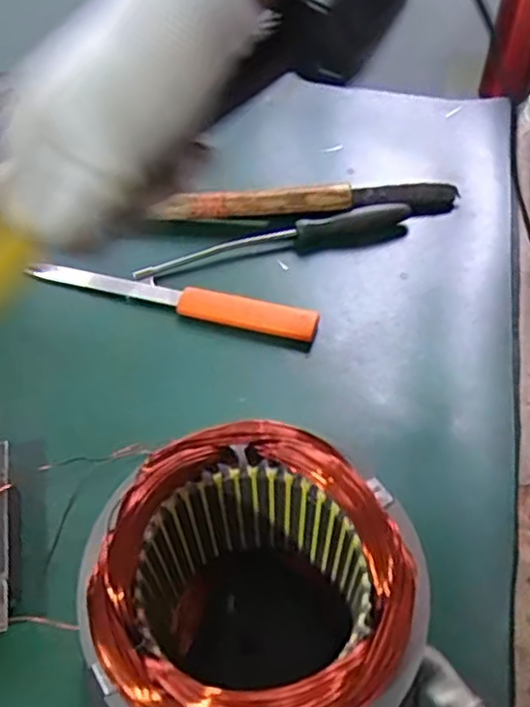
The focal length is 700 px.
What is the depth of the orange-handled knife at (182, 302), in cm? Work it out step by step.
Edges: (31, 269), (317, 328)
Real size across the line of sight ~ 24.8 cm
Size in the image = sqrt((317 - 31)**2 + (328 - 269)**2) = 292 px
Depth = focal length * real size / size in the image = 700 * 24.8 / 292 = 59.5 cm
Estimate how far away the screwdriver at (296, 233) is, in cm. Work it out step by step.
Edges: (131, 273), (410, 217)
Real size across the line of sight ~ 25.3 cm
Size in the image = sqrt((410 - 131)**2 + (273 - 217)**2) = 285 px
Depth = focal length * real size / size in the image = 700 * 25.3 / 285 = 62.1 cm
